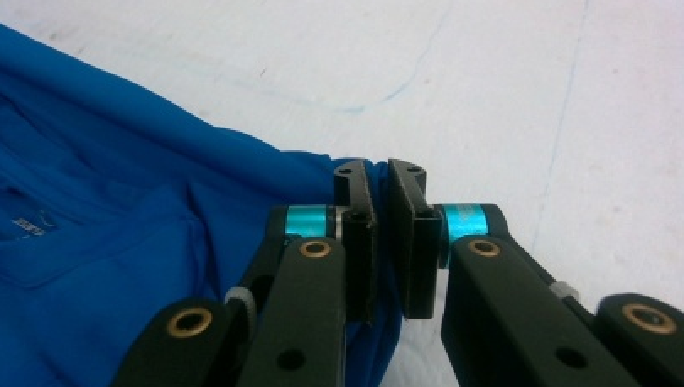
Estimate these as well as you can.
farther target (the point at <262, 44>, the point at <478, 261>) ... the point at <262, 44>
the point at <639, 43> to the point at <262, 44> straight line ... 199mm
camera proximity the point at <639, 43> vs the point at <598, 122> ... the point at <598, 122>
